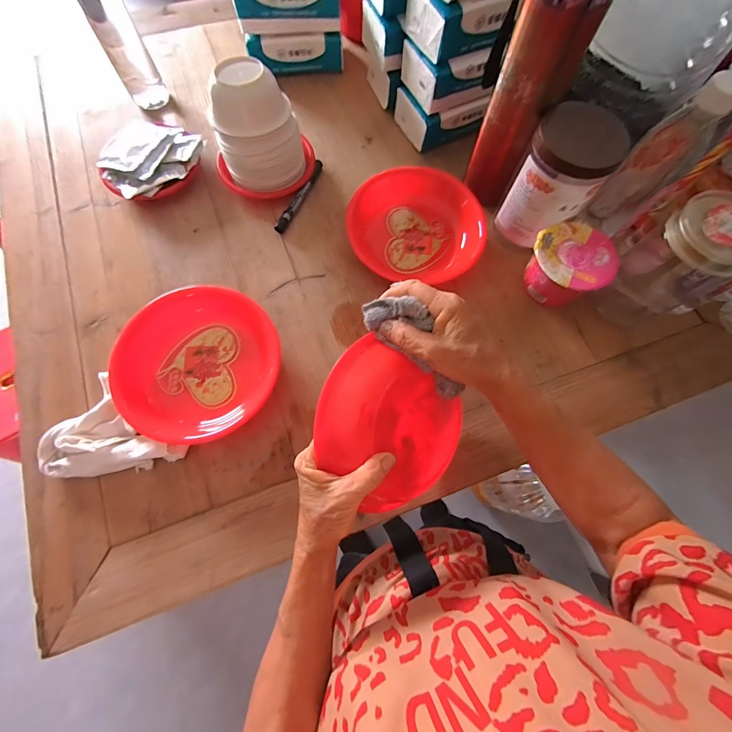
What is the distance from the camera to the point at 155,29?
25.18 inches

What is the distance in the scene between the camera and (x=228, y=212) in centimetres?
52.0

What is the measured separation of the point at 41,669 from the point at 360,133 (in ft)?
5.454

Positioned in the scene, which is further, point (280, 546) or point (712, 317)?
point (712, 317)

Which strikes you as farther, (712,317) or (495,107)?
(712,317)

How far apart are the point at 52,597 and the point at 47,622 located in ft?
0.074

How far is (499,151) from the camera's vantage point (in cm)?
45.0

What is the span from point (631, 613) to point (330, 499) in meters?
0.243

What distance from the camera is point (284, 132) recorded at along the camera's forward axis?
470 millimetres

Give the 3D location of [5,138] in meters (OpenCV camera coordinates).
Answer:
(-0.569, -0.359, 0.543)

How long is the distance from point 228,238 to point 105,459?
329mm

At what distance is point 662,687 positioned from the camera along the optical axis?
0.616 feet

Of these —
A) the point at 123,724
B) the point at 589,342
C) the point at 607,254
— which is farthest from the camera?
the point at 123,724

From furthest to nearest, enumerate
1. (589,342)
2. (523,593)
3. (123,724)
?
(123,724), (589,342), (523,593)

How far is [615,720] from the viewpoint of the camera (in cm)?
17.0

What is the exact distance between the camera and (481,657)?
0.767 feet

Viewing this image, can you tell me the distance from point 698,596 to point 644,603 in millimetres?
40

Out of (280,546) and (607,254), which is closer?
(280,546)

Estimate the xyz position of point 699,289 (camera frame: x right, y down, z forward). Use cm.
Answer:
(45.0, -10.3, 46.5)

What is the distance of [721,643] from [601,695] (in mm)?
79

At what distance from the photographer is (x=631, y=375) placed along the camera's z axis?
43.8 centimetres

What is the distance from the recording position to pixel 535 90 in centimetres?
37.9

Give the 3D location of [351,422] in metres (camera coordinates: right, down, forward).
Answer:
(-0.013, 0.050, 0.303)
